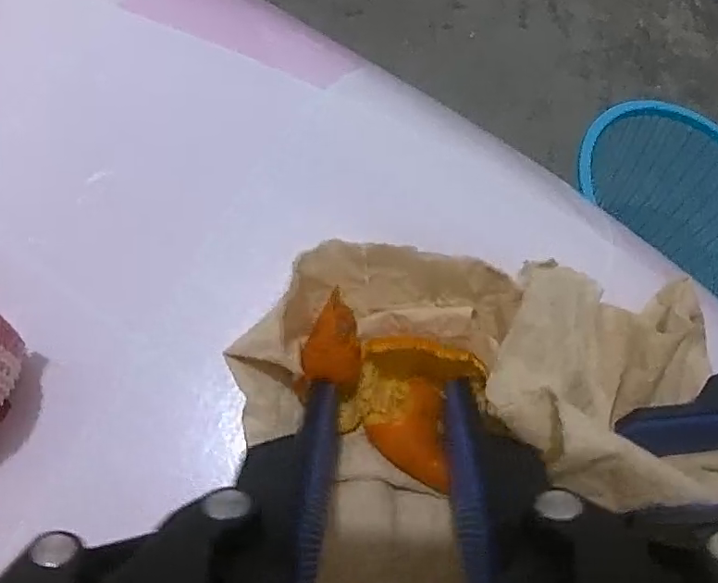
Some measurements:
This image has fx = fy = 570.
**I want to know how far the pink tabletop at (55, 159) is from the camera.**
176 millimeters

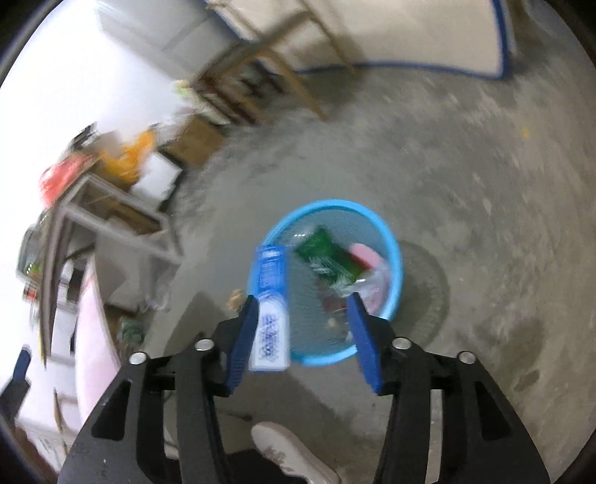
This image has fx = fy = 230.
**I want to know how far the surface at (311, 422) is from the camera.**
407 millimeters

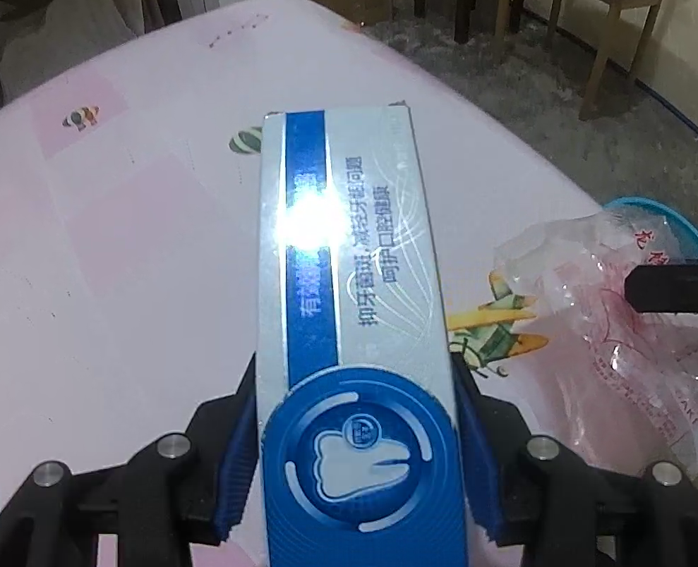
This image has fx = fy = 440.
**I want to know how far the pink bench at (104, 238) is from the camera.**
255 millimeters

